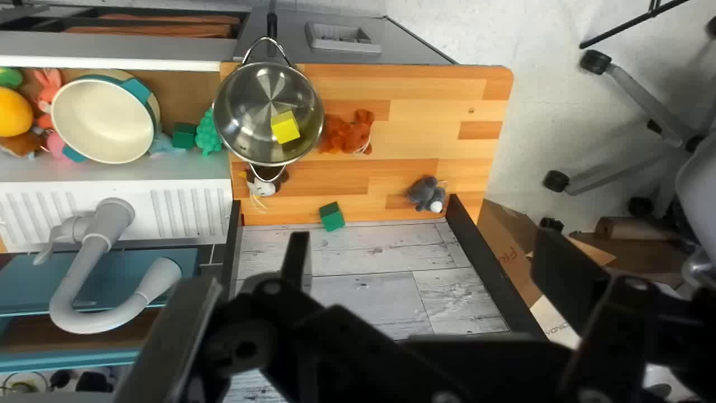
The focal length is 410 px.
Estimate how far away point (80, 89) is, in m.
0.555
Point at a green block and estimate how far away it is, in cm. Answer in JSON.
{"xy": [331, 216], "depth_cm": 63.8}
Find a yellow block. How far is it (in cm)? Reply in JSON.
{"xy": [285, 127], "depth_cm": 54.0}
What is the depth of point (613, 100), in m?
1.255
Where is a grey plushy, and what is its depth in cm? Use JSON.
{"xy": [427, 195], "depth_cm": 63.1}
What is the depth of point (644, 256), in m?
1.368
